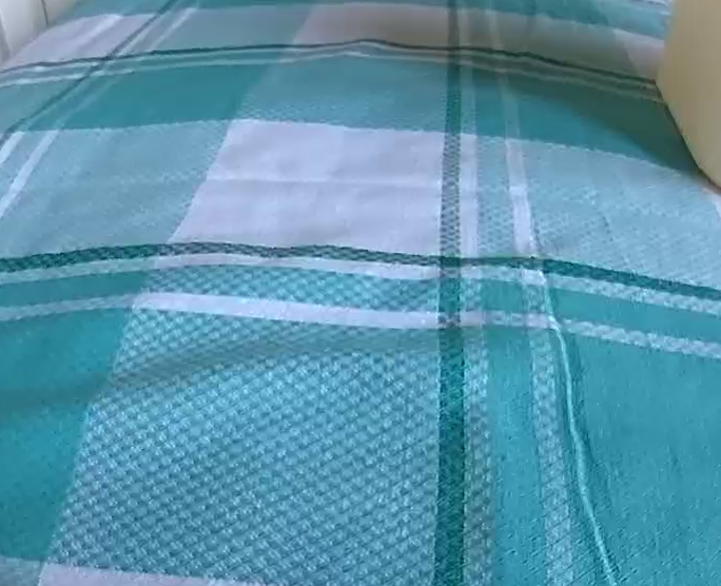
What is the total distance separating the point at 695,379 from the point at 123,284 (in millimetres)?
152

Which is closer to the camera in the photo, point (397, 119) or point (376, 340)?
point (376, 340)

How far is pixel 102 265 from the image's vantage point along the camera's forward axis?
0.586 ft

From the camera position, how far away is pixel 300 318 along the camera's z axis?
160 millimetres

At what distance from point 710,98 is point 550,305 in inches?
5.06

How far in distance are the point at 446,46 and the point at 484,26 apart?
1.83 inches

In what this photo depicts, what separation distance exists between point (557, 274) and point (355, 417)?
7.4cm

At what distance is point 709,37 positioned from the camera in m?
0.219

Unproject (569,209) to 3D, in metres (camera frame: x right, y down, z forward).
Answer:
(0.066, -0.029, 0.201)

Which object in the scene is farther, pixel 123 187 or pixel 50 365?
pixel 123 187

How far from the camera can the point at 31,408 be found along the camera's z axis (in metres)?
0.139

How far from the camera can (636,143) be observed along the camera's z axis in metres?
0.241

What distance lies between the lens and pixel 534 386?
14.5cm

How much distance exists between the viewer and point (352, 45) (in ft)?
1.005

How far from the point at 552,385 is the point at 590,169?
0.354 ft

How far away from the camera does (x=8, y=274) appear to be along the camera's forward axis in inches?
7.02

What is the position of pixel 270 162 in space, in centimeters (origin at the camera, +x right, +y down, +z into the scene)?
(-3.0, -4.5, 21.8)

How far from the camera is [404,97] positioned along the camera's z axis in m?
0.258

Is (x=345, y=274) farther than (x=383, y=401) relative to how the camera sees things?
Yes

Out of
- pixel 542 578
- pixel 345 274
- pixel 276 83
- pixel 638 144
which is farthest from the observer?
pixel 276 83

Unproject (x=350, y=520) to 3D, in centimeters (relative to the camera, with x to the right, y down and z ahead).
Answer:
(-0.2, 4.3, 12.0)

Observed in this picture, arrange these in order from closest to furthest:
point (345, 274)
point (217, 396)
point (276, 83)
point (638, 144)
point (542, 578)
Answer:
1. point (542, 578)
2. point (217, 396)
3. point (345, 274)
4. point (638, 144)
5. point (276, 83)

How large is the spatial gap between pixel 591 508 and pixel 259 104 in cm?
19.7
